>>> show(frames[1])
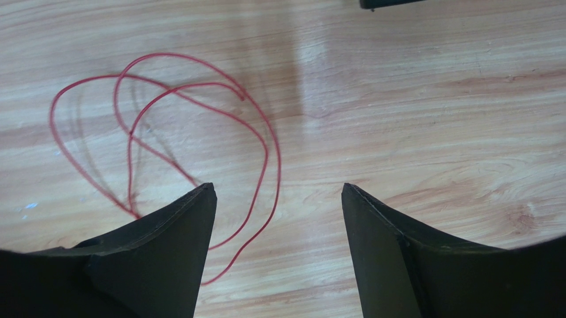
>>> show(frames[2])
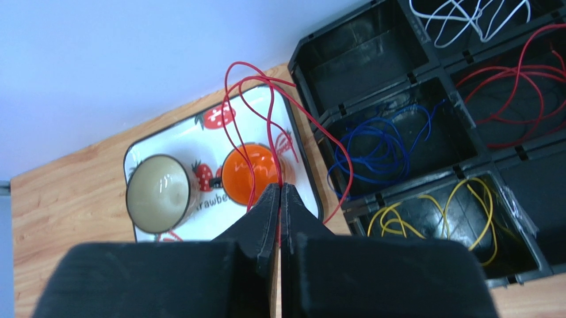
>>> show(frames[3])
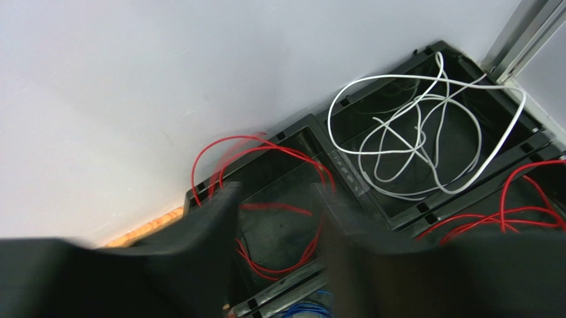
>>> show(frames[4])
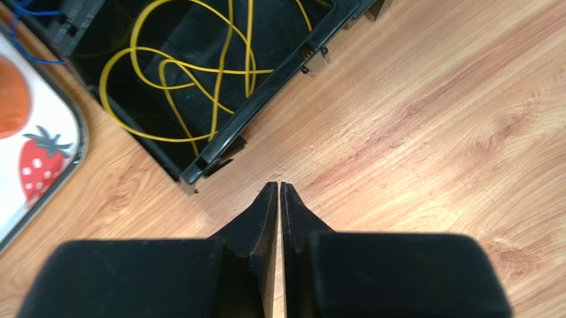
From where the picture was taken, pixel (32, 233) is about 30.6 cm away.
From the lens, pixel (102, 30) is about 18.1 cm away.
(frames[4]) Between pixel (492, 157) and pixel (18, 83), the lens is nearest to pixel (492, 157).
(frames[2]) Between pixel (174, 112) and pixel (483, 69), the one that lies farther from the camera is pixel (174, 112).
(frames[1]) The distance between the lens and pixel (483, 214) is 26.7 cm.
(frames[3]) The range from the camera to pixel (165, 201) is 33.1 cm.
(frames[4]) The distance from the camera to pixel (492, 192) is 22.4 cm.
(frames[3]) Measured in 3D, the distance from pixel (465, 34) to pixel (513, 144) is 11.6 cm.
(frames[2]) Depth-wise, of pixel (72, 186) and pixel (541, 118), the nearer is pixel (541, 118).
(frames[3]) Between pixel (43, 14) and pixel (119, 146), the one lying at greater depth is pixel (119, 146).
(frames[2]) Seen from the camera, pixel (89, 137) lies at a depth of 58.8 cm.
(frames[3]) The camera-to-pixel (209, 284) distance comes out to 9.8 cm.
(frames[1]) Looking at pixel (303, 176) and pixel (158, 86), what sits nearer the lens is pixel (158, 86).
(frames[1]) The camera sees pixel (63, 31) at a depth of 17.1 cm.
